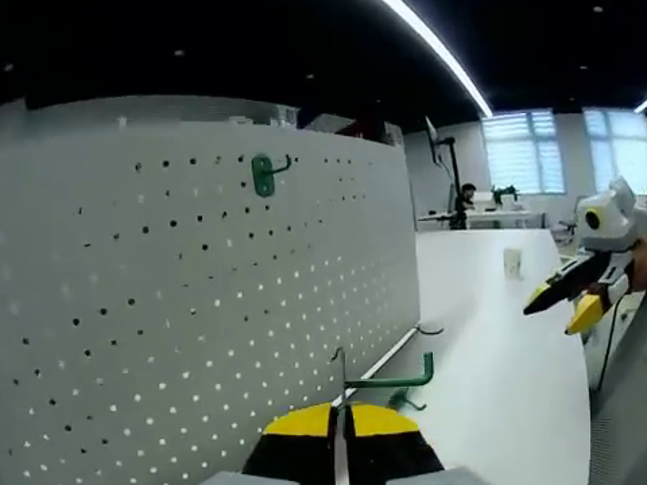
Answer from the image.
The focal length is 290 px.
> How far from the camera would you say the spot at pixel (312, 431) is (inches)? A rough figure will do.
3 in
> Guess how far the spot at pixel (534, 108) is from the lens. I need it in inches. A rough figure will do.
166 in
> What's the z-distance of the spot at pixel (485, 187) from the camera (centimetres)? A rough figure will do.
505 cm
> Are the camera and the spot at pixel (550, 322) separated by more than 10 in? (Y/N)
Y
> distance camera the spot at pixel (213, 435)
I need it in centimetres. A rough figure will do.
22 cm
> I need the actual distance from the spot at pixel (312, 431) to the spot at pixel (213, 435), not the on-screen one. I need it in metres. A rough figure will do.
0.22 m
